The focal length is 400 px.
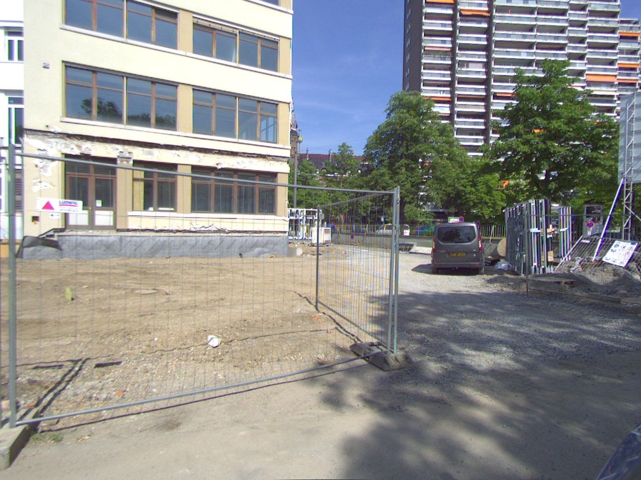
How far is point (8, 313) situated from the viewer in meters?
6.53

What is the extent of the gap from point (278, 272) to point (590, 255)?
11.9m

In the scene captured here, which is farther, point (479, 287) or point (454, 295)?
point (479, 287)

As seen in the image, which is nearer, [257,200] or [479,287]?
[479,287]

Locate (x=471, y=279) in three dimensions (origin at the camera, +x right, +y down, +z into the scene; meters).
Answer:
(4.75, 1.19, 12.45)

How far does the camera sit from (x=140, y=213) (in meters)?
20.6

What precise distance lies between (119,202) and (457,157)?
84.5 ft

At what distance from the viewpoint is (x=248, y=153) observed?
23315 millimetres

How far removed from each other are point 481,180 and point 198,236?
3641 cm

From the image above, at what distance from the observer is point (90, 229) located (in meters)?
19.8

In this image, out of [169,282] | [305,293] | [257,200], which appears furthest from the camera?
[257,200]

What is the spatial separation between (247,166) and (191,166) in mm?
3134

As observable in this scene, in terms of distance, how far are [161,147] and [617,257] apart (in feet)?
68.5

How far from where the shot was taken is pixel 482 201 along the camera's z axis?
4659 cm

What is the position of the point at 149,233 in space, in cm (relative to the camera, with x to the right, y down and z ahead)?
(-900, -36, 2099)

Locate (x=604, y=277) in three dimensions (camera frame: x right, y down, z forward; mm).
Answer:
(8464, 1085, 11789)

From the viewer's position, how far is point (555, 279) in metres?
10.4

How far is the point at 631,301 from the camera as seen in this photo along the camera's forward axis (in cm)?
820

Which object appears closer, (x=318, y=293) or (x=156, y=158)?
(x=318, y=293)

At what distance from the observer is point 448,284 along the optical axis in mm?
11350

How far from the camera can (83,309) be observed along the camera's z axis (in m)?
6.92

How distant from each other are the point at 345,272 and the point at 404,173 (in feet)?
65.5

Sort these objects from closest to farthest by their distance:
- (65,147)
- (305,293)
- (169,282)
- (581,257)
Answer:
(305,293)
(169,282)
(581,257)
(65,147)
